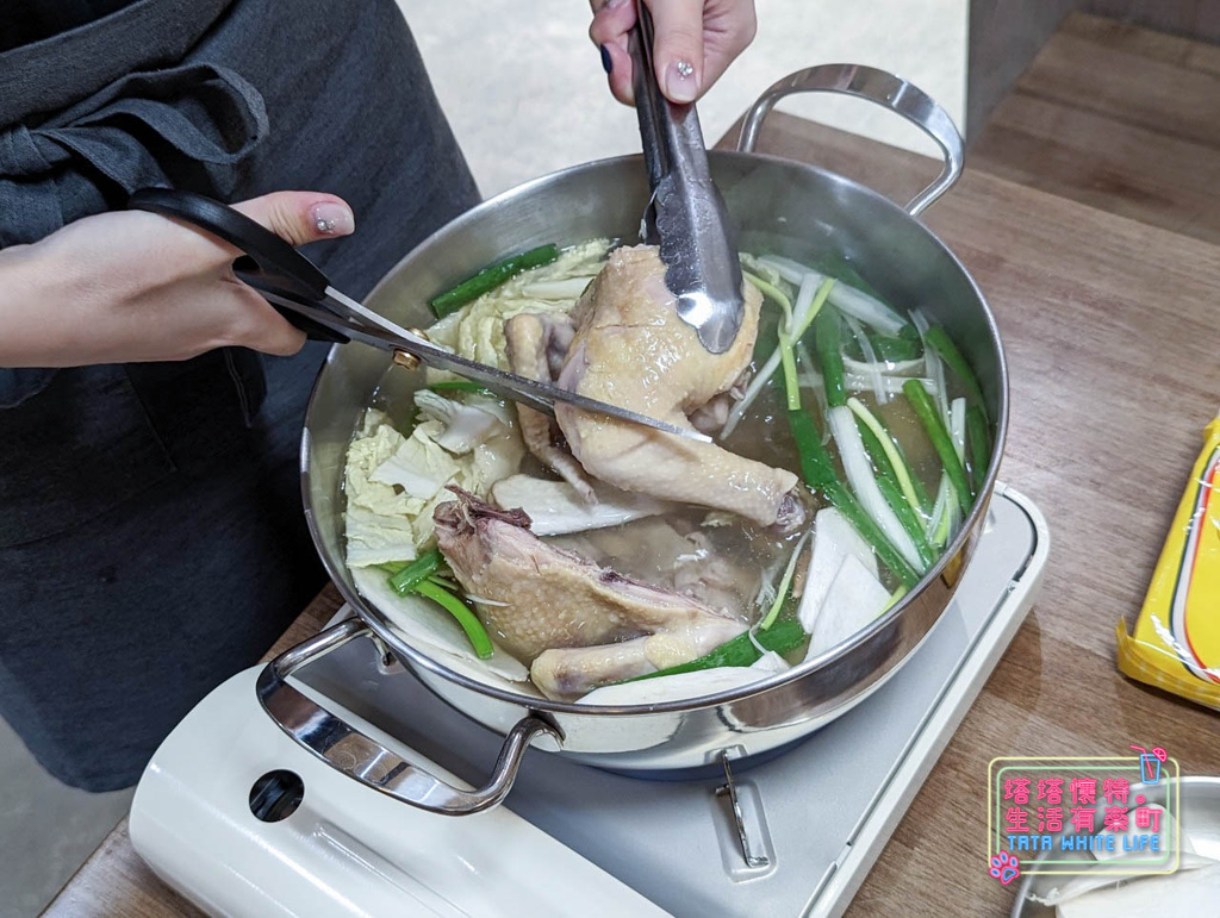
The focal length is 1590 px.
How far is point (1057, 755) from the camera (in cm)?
68.0
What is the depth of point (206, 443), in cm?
82.0
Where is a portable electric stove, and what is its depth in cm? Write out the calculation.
Position in the image: (562, 807)
Edges: (138, 851), (951, 734)
Size in pixels = √((951 - 138)² + (851 - 734)²) = 821 px
Real size ≈ 33.2 cm
Distance = focal length × real size / size in pixels = 1590 × 33.2 / 821 = 64.3 cm
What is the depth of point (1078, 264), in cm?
85.2
